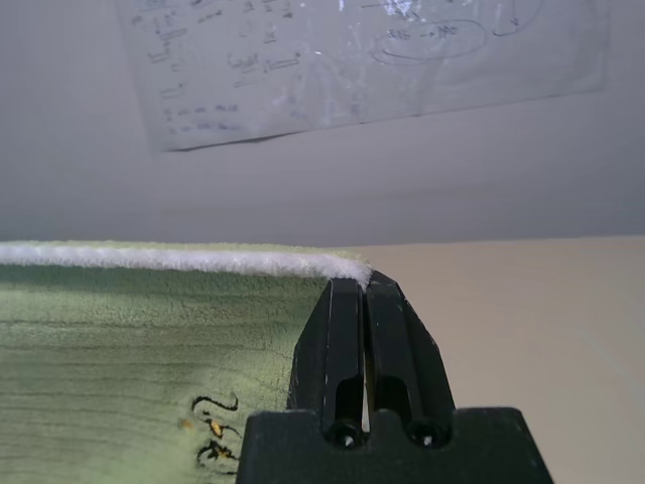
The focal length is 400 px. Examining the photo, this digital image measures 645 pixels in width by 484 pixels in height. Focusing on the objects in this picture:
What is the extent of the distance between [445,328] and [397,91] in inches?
30.62

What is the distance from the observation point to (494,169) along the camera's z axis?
3.590 feet

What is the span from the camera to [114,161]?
1.420 metres

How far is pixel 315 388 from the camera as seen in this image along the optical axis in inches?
3.13

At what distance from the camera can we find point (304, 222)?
129.3 cm

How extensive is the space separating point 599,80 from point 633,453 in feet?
3.175

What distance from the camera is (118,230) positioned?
1.510 meters

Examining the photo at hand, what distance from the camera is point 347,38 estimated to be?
3.597 ft

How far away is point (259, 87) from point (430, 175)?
1.906 feet

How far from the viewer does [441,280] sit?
69.8cm

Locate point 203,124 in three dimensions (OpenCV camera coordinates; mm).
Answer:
(-367, -389, 1288)

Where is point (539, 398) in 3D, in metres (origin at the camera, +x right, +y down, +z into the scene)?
(0.229, 0.158, 0.400)

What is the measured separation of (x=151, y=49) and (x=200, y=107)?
0.237m

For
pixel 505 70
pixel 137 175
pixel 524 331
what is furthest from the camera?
pixel 137 175

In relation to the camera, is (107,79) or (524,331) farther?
(107,79)

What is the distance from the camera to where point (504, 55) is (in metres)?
1.006

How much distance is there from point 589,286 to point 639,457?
35.5cm

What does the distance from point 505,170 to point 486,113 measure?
0.166 meters

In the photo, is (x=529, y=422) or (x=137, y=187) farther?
(x=137, y=187)

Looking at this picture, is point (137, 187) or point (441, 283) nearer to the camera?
point (441, 283)

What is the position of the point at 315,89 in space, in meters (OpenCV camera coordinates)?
(0.001, -0.455, 1.161)

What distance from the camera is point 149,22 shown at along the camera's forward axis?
1232mm

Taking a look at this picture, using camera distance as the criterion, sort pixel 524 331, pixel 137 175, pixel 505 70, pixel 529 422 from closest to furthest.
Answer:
pixel 529 422 < pixel 524 331 < pixel 505 70 < pixel 137 175
